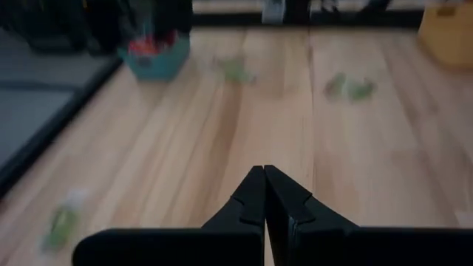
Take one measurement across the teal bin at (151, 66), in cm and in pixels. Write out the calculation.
True size ≈ 12.0 cm
Opposite edges: (130, 67), (187, 55)
Apparent size = sqrt((187 - 130)^2 + (67 - 55)^2) = 58 px
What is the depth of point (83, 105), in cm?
41.6
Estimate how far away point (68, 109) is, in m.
0.39
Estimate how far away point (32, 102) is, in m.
1.85
